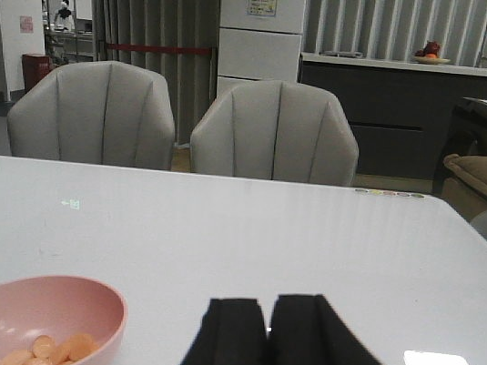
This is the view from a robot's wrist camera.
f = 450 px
Can you see if the ham near <40, 353> is left of the fingertips? Reply YES or NO.
Answer: YES
Measured only along the gripper's pointing direction, how far away from the fingertips is the ham near <40, 353>? Tell me briefly.
Answer: 8.0 inches along the approach axis.
left/right + up/down from the gripper axis to the bowl near <105, 350>
Reply in plain English.
Answer: 4.3 inches left and 5.1 inches down to line up with the bowl near <105, 350>.
How deep is the bowl near <105, 350> relative to the fingertips, in the gripper's pointing direction? Tell me briefly.
Answer: Estimated 6.2 inches.
How big a vertical shift, in the gripper's frame, aims the gripper at the ham near <40, 353>? Tell me briefly.
Answer: Nudge it 6.6 inches down.
